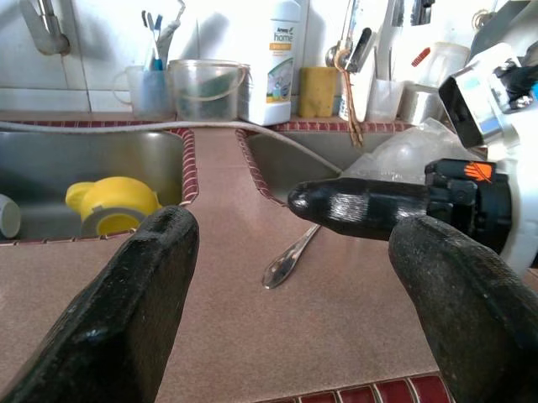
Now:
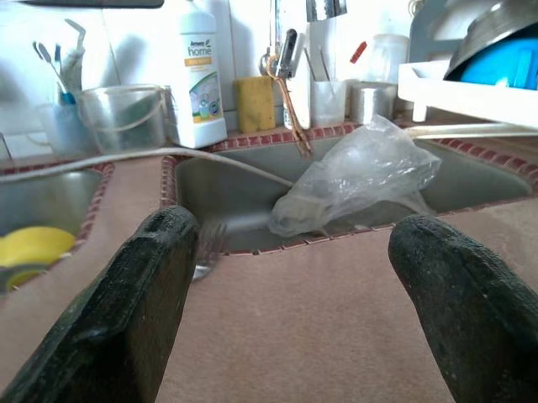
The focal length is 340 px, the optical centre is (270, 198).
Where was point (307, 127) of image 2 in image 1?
[362, 120]
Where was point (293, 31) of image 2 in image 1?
[369, 30]
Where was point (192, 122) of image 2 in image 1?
[265, 101]
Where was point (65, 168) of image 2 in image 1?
[147, 127]
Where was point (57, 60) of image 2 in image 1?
[157, 28]
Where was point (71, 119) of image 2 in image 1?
[156, 84]
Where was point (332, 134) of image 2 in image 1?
[383, 130]
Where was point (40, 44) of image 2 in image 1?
[149, 14]
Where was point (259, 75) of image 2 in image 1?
[324, 65]
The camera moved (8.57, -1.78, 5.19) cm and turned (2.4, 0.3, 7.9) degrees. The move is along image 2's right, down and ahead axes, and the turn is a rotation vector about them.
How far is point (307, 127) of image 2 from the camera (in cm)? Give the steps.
In image 1: (362, 120)
Lens distortion: small
Corrected for the turn = (362, 120) rotated by (-2.4, -0.3, -7.9) degrees = (349, 123)
Disparity in x = 349 - 307 = 42 px
Pixels from centre = 349 - 270 = 79 px
Depth = (focal length × move right - pixels from centre × move ahead) / disparity = (340 × 8.57 - 79 × 5.19) / 42 = (2913.8 - 410.01) / 42 = 2503.79 / 42 = 59.6 cm
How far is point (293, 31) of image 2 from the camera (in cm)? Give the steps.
In image 1: (369, 30)
Lens distortion: small
Corrected for the turn = (369, 30) rotated by (-2.4, -0.3, -7.9) degrees = (343, 36)
Disparity in x = 343 - 293 = 50 px
Pixels from centre = 343 - 270 = 73 px
Depth = (focal length × move right - pixels from centre × move ahead) / disparity = (340 × 8.57 - 73 × 5.19) / 50 = (2913.8 - 378.87) / 50 = 2534.93 / 50 = 50.7 cm
